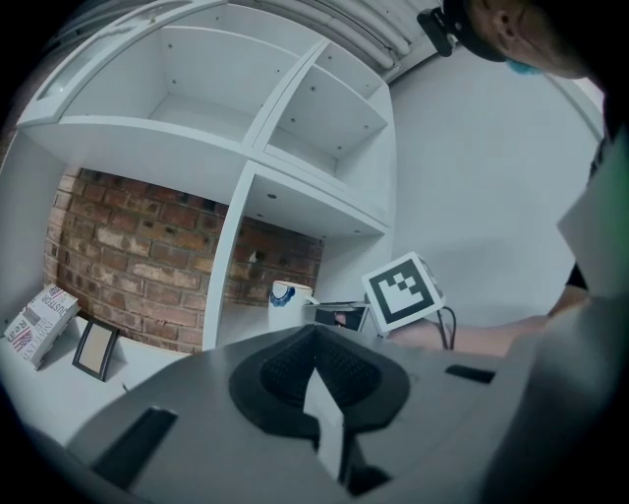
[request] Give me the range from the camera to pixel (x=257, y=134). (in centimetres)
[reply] 15.9
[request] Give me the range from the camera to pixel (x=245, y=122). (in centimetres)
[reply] 35.5
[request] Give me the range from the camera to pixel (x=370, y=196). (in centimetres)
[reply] 34.9
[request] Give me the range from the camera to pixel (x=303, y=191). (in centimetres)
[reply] 19.5
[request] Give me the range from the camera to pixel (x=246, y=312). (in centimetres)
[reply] 32.0
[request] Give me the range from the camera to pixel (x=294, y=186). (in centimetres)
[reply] 18.8
